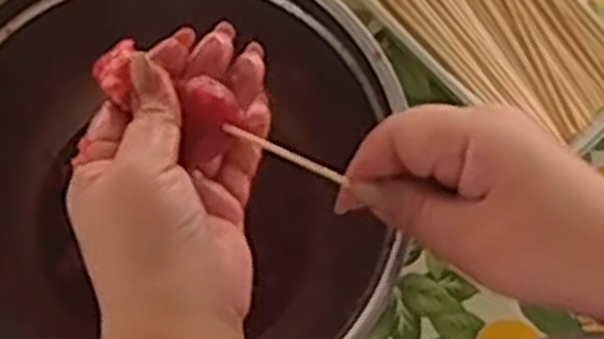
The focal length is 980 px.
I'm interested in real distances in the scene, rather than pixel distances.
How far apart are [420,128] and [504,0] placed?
294 millimetres

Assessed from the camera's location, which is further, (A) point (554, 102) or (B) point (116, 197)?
(A) point (554, 102)

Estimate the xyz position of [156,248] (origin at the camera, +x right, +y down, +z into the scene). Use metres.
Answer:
(-0.059, 0.032, 0.397)

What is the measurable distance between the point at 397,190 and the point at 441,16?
264 mm

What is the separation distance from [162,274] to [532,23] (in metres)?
0.382

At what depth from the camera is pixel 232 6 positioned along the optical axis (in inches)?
24.25

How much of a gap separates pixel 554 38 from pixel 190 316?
15.22 inches

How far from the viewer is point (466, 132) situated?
0.409m

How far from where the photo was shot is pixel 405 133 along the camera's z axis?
16.57 inches

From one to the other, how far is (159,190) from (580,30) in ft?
1.268

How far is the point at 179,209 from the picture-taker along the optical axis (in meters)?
0.407

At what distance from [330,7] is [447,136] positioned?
15.4 centimetres

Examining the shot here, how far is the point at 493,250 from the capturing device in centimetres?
40.3

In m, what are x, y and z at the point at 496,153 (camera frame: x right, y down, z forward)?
(0.078, -0.007, 0.403)

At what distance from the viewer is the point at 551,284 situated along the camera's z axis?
401 mm

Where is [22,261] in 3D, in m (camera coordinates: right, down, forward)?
(-0.170, 0.056, 0.593)

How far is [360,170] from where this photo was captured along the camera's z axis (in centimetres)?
44.3

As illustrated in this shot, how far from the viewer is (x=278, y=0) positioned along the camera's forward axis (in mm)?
559

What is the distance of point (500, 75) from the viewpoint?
659mm
